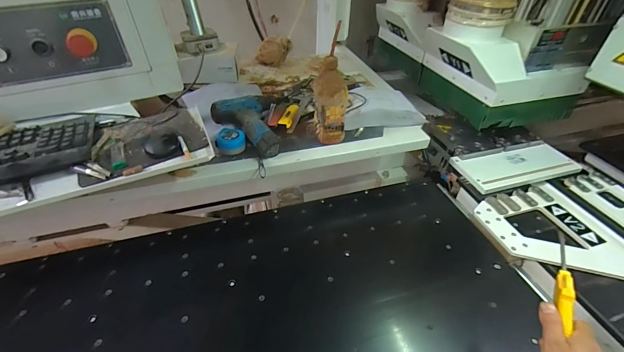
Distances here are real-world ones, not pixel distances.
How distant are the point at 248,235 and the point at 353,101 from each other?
0.489 m

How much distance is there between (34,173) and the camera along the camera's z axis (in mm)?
502

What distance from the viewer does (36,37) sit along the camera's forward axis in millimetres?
527

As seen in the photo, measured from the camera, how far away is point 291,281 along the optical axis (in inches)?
24.49

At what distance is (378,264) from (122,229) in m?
0.868

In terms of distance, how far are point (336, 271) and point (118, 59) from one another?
611 millimetres

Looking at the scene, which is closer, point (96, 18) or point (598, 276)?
point (96, 18)

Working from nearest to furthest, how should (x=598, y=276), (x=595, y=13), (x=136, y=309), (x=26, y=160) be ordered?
(x=26, y=160), (x=136, y=309), (x=598, y=276), (x=595, y=13)

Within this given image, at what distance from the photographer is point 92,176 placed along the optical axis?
516 millimetres

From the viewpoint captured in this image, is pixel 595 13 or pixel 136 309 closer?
pixel 136 309

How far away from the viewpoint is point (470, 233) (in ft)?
2.385

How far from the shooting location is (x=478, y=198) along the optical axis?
2.697 ft

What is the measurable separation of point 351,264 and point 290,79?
655 mm

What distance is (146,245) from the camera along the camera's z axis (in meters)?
0.678

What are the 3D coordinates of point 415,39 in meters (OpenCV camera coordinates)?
(0.353, -0.464, 1.046)

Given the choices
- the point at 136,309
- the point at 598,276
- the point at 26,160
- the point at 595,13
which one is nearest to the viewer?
the point at 26,160

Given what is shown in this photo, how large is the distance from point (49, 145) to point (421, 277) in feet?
2.438

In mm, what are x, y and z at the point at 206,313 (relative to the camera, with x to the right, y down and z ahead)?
(-197, 257, 573)

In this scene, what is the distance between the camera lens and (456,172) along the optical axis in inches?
35.65

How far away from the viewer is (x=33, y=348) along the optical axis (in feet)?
1.739

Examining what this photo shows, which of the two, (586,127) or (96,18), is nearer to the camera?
(96,18)

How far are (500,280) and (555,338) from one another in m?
0.260

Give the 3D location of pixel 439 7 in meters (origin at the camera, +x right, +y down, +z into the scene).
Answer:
(0.444, -0.586, 1.069)
